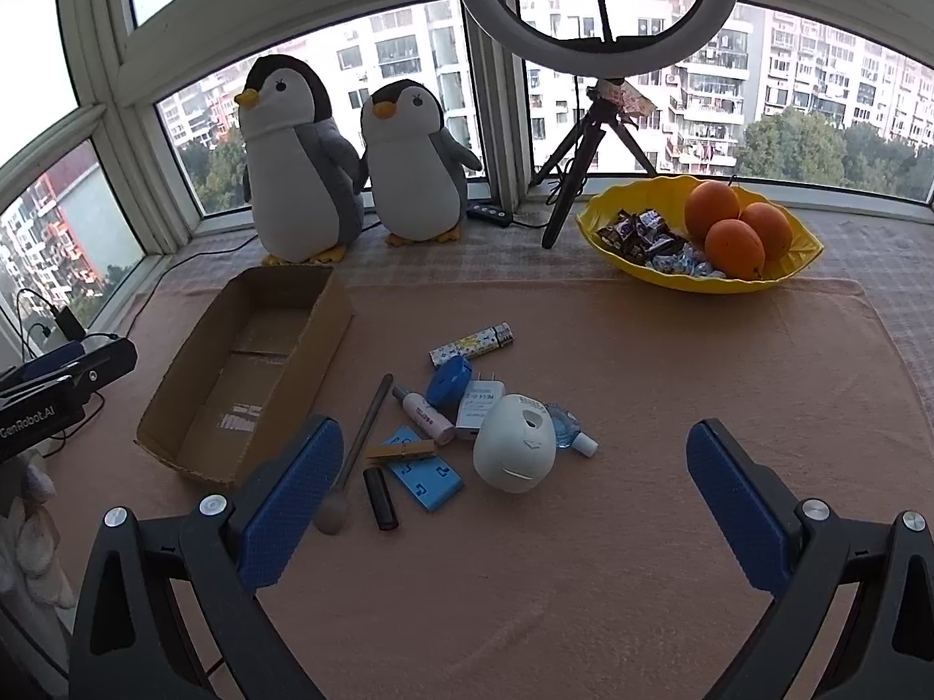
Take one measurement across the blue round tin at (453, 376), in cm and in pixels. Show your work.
Physical size ≈ 4.9 cm
Edge pixels: (433, 406), (466, 359)
Size in the image = √((466 − 433)² + (406 − 359)²) = 57 px
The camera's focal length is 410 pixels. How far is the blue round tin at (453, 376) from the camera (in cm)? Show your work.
Depth = focal length × physical size / size in the image = 410 × 4.9 / 57 = 35.2 cm
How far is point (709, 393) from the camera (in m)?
0.327
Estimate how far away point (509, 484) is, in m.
0.254
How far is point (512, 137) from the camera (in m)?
0.509
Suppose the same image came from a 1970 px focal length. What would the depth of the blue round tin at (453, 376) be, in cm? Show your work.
Depth = focal length × physical size / size in the image = 1970 × 4.9 / 57 = 169.4 cm
